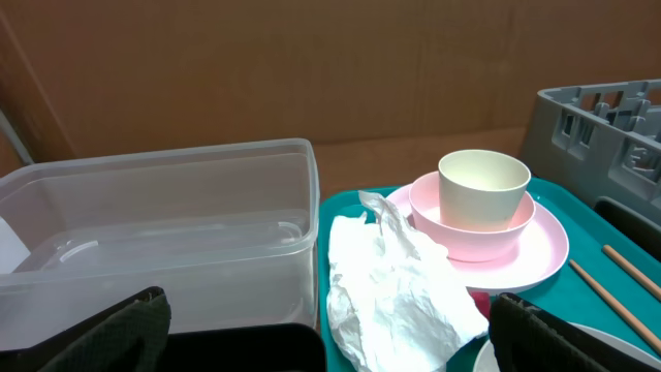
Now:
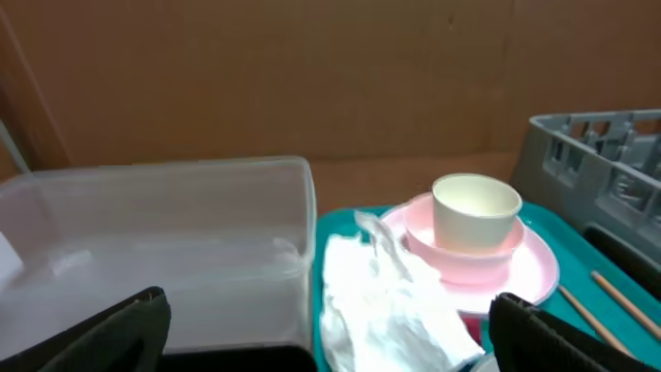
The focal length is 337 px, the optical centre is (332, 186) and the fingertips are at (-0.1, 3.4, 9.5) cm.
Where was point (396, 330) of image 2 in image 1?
[403, 308]
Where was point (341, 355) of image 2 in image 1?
[348, 334]
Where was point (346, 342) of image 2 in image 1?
[353, 320]
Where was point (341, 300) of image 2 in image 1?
[347, 278]
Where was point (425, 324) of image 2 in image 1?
[432, 302]
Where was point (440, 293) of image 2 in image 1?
[448, 271]
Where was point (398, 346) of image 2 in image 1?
[405, 324]
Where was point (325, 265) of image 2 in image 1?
[330, 245]
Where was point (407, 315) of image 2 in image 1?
[414, 293]
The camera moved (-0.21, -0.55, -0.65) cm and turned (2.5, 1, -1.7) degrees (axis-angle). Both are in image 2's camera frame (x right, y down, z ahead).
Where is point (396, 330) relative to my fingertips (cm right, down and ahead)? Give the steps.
In image 1: (403, 308)
Lens distortion: small
With the camera's turn undone = (403, 308) rotated by (-2.5, -1, 1.7) degrees = (394, 326)
Disparity in y = 326 − 330 = -4 px, too small to triangulate
Depth ≈ 24.7 cm
Right of the camera = (x − centre x) × depth ÷ focal length = (396 − 332) × 24.7 ÷ 337 = 4.7 cm
Down from the camera = (y − centre y) × depth ÷ focal length = (330 − 186) × 24.7 ÷ 337 = 10.6 cm
From the fingertips = (right, down, depth) − fingertips = (4.7, 10.6, 24.7) − (-0.1, 3.4, 9.5) = (4.8, 7.2, 15.2) cm
Between the fingers? no
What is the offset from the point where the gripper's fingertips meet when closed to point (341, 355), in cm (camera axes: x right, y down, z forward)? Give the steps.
In image 1: (348, 334)
Lens distortion: small
With the camera's turn undone = (348, 334) rotated by (-2.5, -1, 1.7) degrees = (338, 352)
Disparity in x = 338 − 341 = -3 px, too small to triangulate
Depth ≈ 24.3 cm
Right of the camera = (x − centre x) × depth ÷ focal length = (341 − 332) × 24.3 ÷ 337 = 0.6 cm
Down from the camera = (y − centre y) × depth ÷ focal length = (355 − 186) × 24.3 ÷ 337 = 12.2 cm
From the fingertips = (right, down, depth) − fingertips = (0.6, 12.2, 24.3) − (-0.1, 3.4, 9.5) = (0.7, 8.8, 14.8) cm
Between the fingers? no
